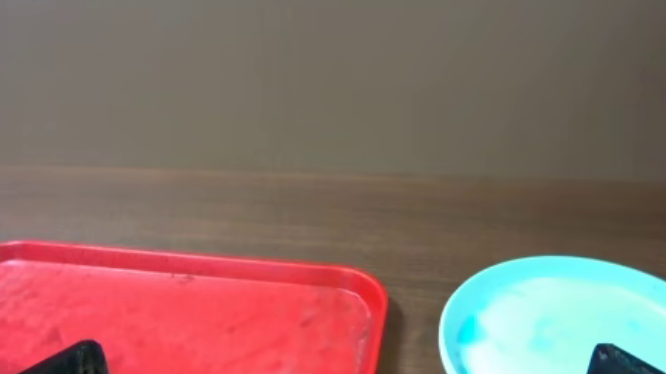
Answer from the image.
What depth would a depth sensor at the camera report for pixel [335, 189]? (in centimetres) Digits only.
60.3

Of pixel [626, 2] and pixel [246, 118], which sits deeper in the scene?
pixel [246, 118]

Give me the range from the camera to pixel [454, 138]. (in centimetres) Digits only.
59.1

Is the distance from the camera to pixel [545, 278] greater than the distance to pixel [115, 173]? Yes or no?
no

How far does the camera sit from pixel [593, 186]? (in centimetres) Digits only.
57.0

If I drew a straight line from pixel [335, 189] to pixel [246, 118], how long would it be? (in centimetres) Digits only.
14.8

